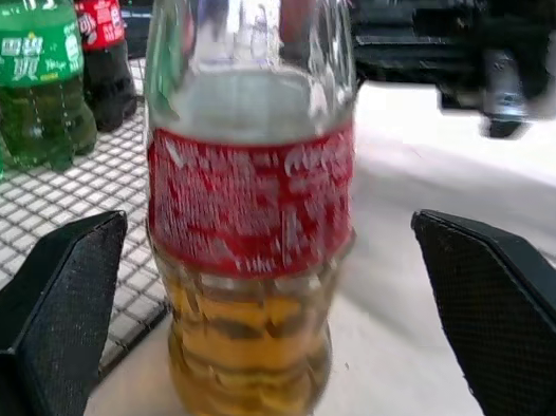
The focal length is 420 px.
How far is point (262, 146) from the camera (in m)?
0.082
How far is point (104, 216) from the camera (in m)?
0.094
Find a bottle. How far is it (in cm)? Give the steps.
Location: (251, 284)
Endpoints: (149, 193), (348, 193)
Size in pixels = 348 - 149 = 199 px
True size ≈ 4.7 cm
Distance = focal length · true size / size in pixels = 420 · 4.7 / 199 = 9.9 cm
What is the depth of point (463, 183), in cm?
26.8
